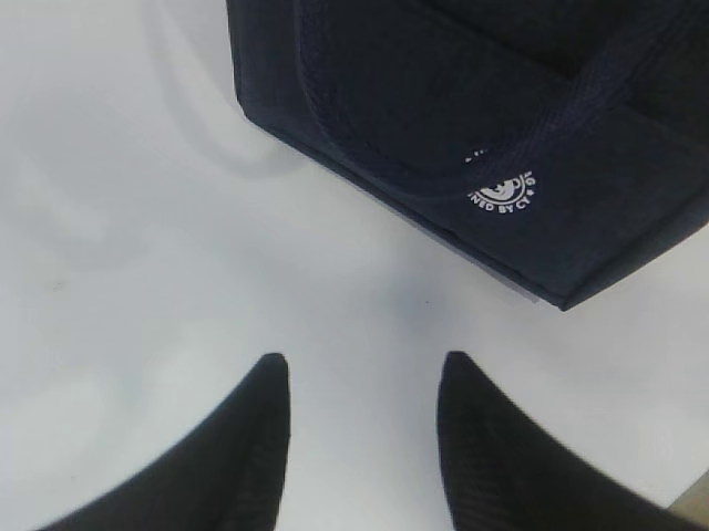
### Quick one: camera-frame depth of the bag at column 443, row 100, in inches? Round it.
Roughly 9 in.

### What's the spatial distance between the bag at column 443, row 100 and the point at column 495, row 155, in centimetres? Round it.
Roughly 5 cm.

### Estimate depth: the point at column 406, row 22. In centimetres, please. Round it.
Somewhere near 21 cm.

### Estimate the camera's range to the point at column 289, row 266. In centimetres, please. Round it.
Approximately 31 cm.

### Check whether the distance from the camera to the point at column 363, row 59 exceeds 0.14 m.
yes

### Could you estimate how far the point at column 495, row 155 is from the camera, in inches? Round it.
7 in from the camera.

